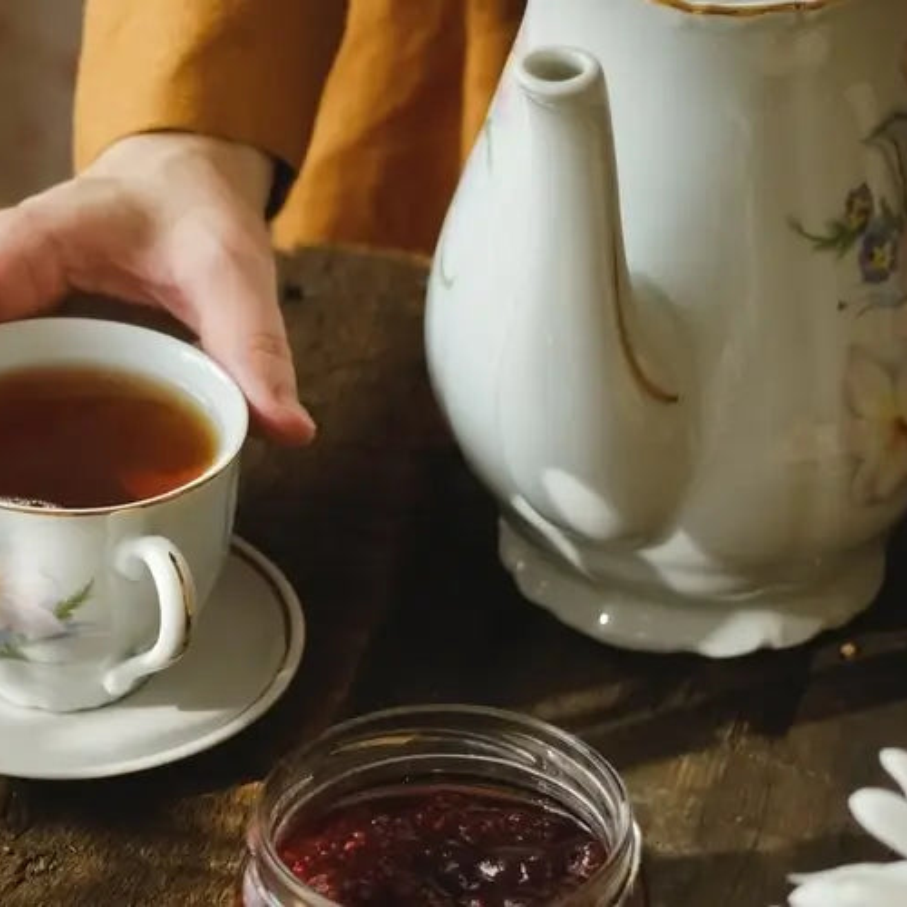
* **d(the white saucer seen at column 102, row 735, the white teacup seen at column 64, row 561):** 5.9 cm.
